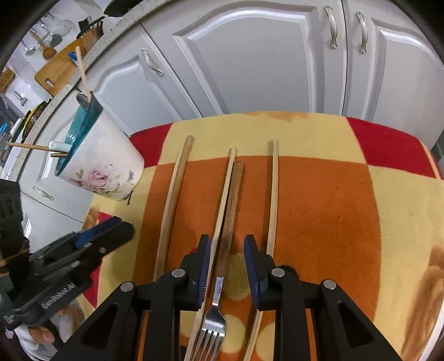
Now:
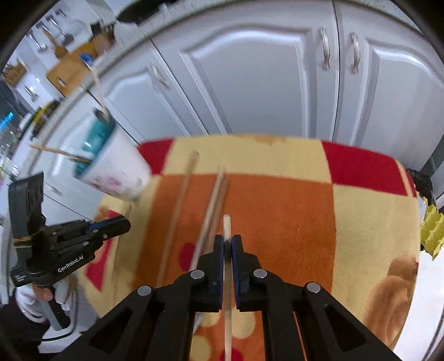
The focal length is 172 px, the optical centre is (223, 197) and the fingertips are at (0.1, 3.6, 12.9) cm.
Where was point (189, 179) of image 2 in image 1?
[193, 167]
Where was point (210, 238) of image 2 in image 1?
[226, 236]
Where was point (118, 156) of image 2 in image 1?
[104, 146]
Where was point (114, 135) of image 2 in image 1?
[98, 120]
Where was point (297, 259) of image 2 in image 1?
[340, 257]
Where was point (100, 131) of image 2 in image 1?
[84, 120]
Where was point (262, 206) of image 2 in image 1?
[291, 194]
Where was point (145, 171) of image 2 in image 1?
[138, 163]
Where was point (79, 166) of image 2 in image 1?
[60, 161]
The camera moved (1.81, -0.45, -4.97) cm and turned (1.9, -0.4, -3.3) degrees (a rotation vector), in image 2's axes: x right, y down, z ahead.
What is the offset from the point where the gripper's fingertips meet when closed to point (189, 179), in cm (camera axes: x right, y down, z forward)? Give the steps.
In image 1: (193, 167)
Lens distortion: small
Without the rotation = (193, 167) rotated by (-1.9, 0.4, 3.3) degrees = (196, 171)
Shift in y = 171 - 179 = -8 px, too small to triangulate
Depth ≈ 25.7 cm
Right of the camera ≈ -5.3 cm
Down from the camera ≈ -2.6 cm
Offset = (right, down, depth) - fingertips = (-5.3, -2.6, 25.7) - (0.1, 3.6, 12.9) = (-5.4, -6.2, 12.8) cm
Would the fingertips close on that exact spot? no
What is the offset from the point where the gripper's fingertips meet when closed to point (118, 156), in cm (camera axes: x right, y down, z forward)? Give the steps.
In image 1: (104, 146)
Lens distortion: too large to triangulate
Depth ≈ 22.0 cm
Right of the camera ≈ -16.0 cm
Down from the camera ≈ -6.1 cm
Offset = (right, down, depth) - fingertips = (-16.0, -6.1, 22.0) - (0.1, 3.6, 12.9) = (-16.1, -9.7, 9.1) cm
Would the fingertips close on that exact spot? no
